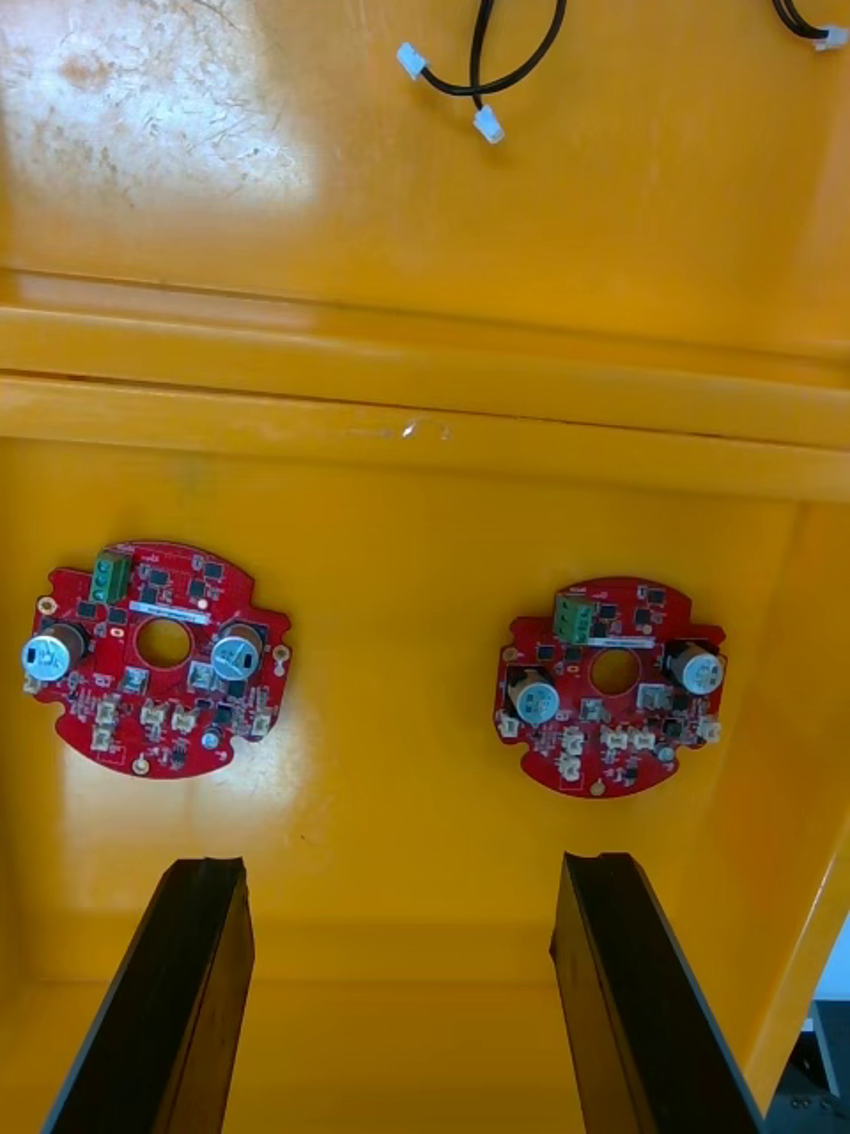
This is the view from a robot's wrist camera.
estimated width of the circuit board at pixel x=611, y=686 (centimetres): 9.1
